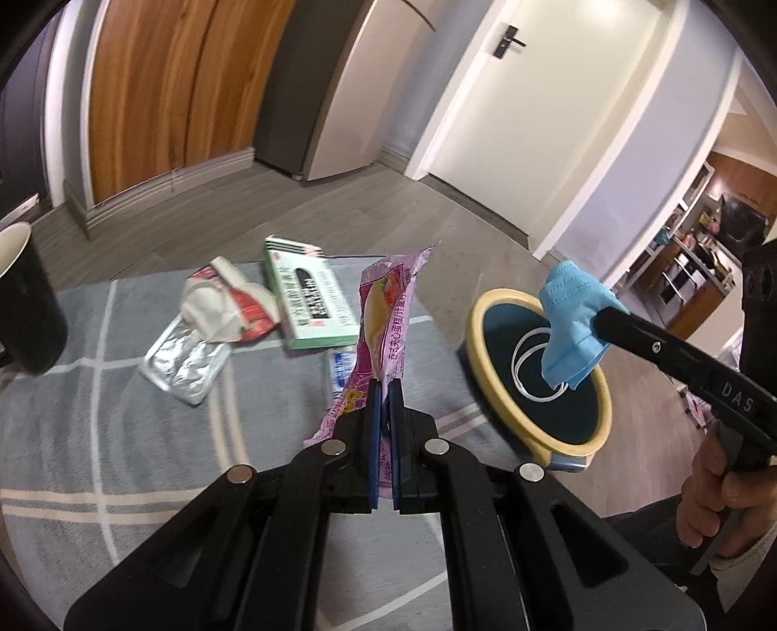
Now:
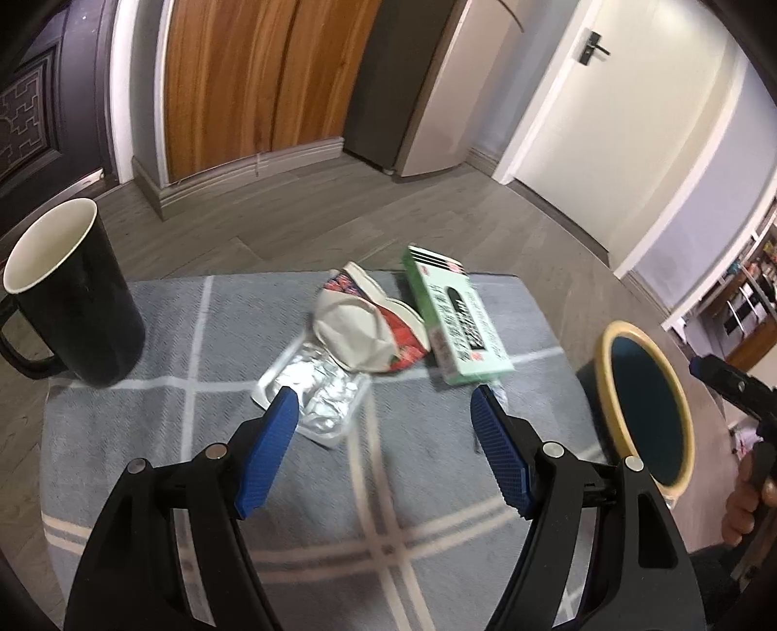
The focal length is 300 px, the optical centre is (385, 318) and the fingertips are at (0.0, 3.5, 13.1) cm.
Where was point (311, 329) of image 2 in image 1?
[186, 313]
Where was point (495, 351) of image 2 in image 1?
[340, 318]
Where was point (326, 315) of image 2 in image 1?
[188, 297]
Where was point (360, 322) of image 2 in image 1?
[213, 301]
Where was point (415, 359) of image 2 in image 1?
[266, 330]
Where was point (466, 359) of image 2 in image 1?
[305, 326]
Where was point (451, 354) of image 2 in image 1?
[291, 322]
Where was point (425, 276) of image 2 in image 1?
[275, 261]
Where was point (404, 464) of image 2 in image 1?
[257, 420]
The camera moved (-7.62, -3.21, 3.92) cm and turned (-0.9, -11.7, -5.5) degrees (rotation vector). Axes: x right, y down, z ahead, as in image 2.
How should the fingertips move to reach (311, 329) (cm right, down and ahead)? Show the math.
In image 1: (186, 313)
Lens distortion: too large to triangulate
Estimated depth: about 22.9 cm
Right of the camera = (x - centre x) * depth / focal length = (311 - 385) * 22.9 / 300 = -5.6 cm
Down from the camera = (y - centre y) * depth / focal length = (329 - 318) * 22.9 / 300 = 0.8 cm
Offset = (right, down, depth) - fingertips = (-5.6, 0.8, 22.9) - (0.0, 3.5, 13.1) = (-5.6, -2.7, 9.8) cm
Between the fingers? no
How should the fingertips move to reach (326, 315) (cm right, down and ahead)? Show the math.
In image 1: (188, 297)
Lens distortion: too large to triangulate
Estimated depth: about 19.9 cm
Right of the camera = (x - centre x) * depth / focal length = (326 - 385) * 19.9 / 300 = -3.9 cm
Down from the camera = (y - centre y) * depth / focal length = (315 - 318) * 19.9 / 300 = -0.2 cm
Offset = (right, down, depth) - fingertips = (-3.9, -0.2, 19.9) - (0.0, 3.5, 13.1) = (-3.9, -3.7, 6.8) cm
Between the fingers? no
